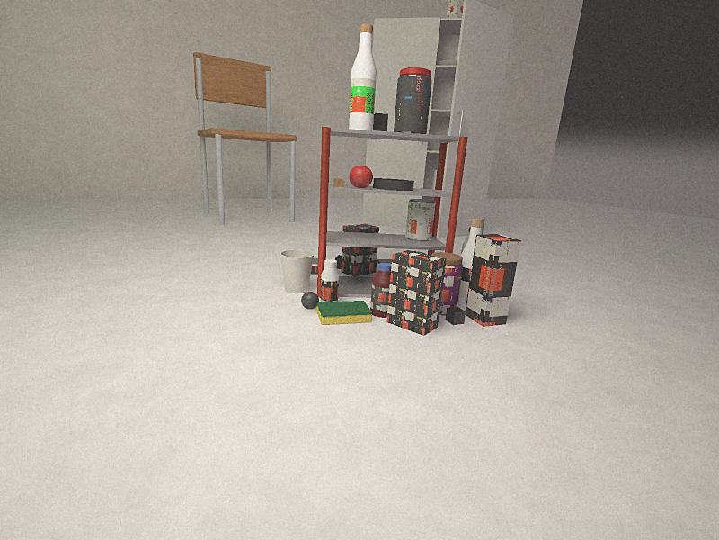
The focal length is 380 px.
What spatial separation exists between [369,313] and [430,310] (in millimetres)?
136

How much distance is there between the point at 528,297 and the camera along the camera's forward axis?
1.091 metres

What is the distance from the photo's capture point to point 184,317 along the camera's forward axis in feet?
2.701

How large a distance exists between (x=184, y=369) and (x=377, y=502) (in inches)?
15.40

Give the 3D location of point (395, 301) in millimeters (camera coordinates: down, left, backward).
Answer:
(69, -79, -835)

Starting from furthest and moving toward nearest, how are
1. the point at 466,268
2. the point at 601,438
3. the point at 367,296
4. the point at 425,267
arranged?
the point at 367,296
the point at 466,268
the point at 425,267
the point at 601,438

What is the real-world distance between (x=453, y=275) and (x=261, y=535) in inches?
26.00

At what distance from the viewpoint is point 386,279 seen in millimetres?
865

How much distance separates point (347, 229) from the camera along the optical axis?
1.170 meters

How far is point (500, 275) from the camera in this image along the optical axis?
0.843 meters

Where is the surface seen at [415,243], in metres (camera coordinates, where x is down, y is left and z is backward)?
(-0.072, -0.152, -1.016)

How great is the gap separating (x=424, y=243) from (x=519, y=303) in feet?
1.014

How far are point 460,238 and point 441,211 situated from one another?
0.596 feet

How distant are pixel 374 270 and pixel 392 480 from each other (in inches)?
32.90

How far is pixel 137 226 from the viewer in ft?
5.725

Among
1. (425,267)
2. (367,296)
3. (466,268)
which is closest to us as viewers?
(425,267)

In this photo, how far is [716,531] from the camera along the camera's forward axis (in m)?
0.394

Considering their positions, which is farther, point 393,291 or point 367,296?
point 367,296

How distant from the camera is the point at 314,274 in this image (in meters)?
1.174

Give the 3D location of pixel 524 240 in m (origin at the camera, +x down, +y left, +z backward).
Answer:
(-0.154, -0.868, -1.982)

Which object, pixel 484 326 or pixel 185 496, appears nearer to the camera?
pixel 185 496

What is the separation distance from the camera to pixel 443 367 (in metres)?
0.682

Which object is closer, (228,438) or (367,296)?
(228,438)
